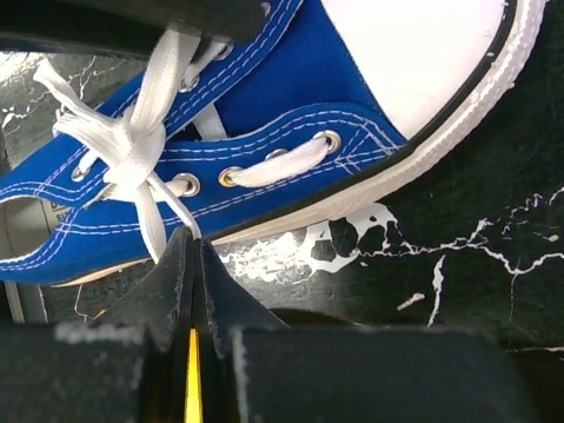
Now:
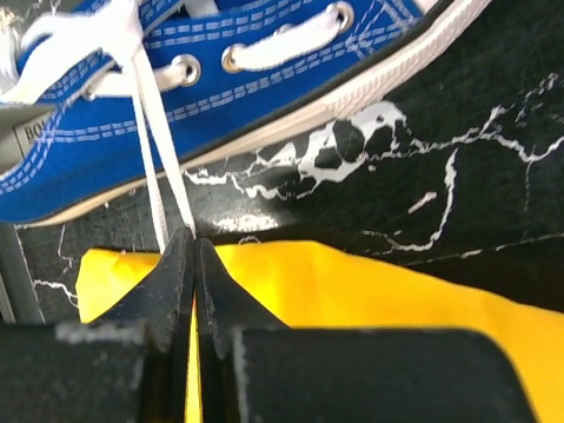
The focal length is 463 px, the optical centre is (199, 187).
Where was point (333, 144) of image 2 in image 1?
[329, 237]
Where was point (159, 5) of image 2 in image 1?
[168, 123]
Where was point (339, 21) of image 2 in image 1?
[327, 144]
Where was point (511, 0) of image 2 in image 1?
[499, 121]
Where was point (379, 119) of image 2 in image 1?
[372, 219]
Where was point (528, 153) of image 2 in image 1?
[512, 267]
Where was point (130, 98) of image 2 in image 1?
[135, 204]
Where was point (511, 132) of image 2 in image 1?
[497, 245]
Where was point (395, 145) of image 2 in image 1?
[386, 245]
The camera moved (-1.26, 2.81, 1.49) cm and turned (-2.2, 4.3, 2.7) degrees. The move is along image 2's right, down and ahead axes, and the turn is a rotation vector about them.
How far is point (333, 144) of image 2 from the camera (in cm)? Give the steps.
Match in image 1: (329, 237)
Lens distortion: small
With the camera's turn undone = (329, 237) rotated by (2.2, -4.3, -2.7) degrees = (294, 213)
Parallax in y = 213 - 144 = 69 px
Pixels from centre = 213 - 187 = 26 px
Depth = (focal length * move down - pixels from centre * move ahead) / parallax = (463 * 2.81 - 26 * 1.49) / 69 = (1301.03 - 38.74) / 69 = 1262.29 / 69 = 18.3 cm
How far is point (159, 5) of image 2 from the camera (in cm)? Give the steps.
Match in image 1: (168, 123)
Lens distortion: small
With the camera's turn undone = (168, 123) rotated by (2.2, -4.3, -2.7) degrees = (129, 107)
Parallax in y = 107 - 5 = 102 px
Pixels from centre = 107 - 187 = -80 px
Depth = (focal length * move down - pixels from centre * move ahead) / parallax = (463 * 2.81 - (-80) * 1.49) / 102 = (1301.03 - (-119.2)) / 102 = 1420.23 / 102 = 13.9 cm
